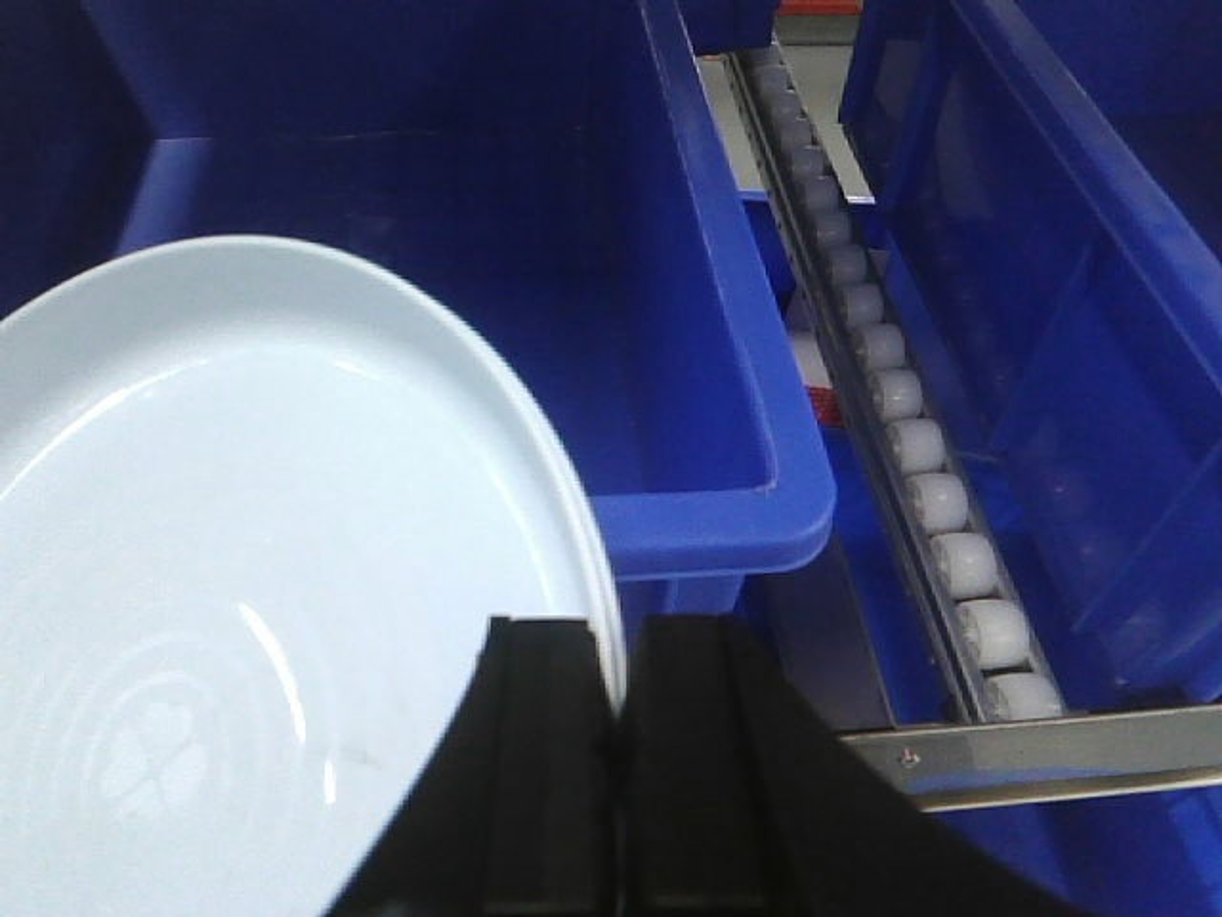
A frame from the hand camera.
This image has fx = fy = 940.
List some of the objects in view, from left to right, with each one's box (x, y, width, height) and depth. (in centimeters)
- blue plastic bin: [0, 0, 834, 627]; 62.7 cm
- metal roller track: [727, 52, 329, 670]; 47.4 cm
- blue plastic bin: [842, 0, 380, 701]; 40.8 cm

